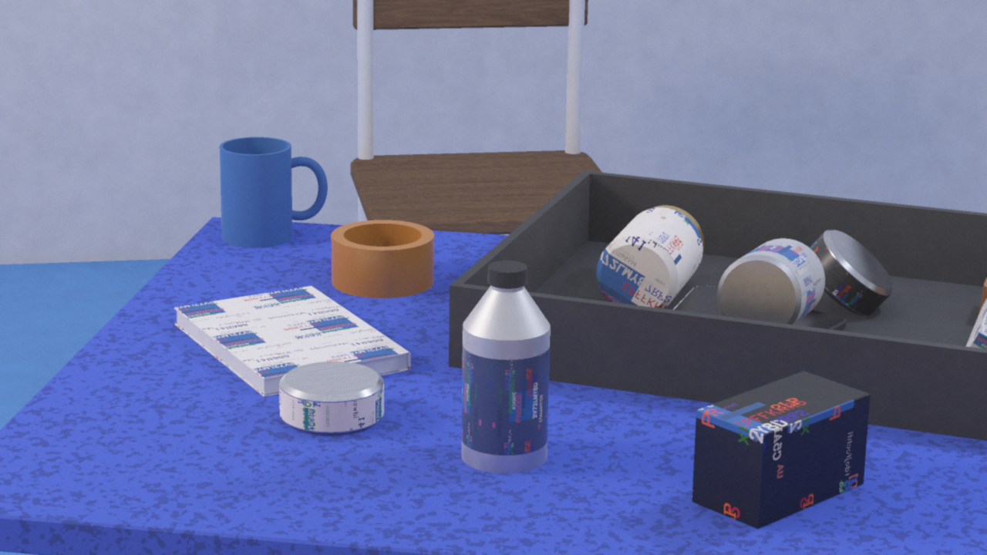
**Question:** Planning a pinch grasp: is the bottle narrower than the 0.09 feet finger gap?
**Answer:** no

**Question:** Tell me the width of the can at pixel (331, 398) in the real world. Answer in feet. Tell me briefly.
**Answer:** It's about 0.3 feet across.

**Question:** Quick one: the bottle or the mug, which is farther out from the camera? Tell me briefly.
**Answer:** I'd go with the mug.

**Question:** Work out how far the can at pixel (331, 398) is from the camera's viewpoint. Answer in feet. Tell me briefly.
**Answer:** Close to 5.7 feet.

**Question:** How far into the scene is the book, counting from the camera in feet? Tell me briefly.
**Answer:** Its depth is about 6.3 feet.

